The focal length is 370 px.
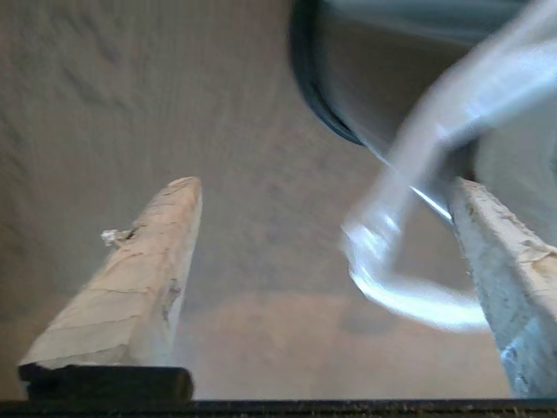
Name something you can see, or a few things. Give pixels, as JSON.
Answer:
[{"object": "bin", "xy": [364, 87]}]

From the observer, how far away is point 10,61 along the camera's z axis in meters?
0.355

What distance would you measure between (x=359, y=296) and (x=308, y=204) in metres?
0.194

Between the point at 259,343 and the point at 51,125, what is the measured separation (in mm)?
405

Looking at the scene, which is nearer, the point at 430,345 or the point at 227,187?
the point at 227,187

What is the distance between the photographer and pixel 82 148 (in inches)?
15.90

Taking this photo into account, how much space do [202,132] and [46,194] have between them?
0.606ft

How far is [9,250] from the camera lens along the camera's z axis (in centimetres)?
44.6

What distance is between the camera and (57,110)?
1.253ft

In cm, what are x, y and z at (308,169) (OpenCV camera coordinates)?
(3.8, -4.8, 46.0)

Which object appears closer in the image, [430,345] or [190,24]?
[190,24]

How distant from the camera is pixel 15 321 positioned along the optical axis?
493mm

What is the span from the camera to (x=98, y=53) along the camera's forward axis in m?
0.364

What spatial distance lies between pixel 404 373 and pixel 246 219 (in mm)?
462

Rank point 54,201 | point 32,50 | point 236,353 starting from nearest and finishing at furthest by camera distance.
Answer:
point 32,50, point 54,201, point 236,353

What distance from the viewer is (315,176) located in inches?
18.34

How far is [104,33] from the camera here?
35.8 cm

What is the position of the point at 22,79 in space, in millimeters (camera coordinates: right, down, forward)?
(-243, -123, 364)
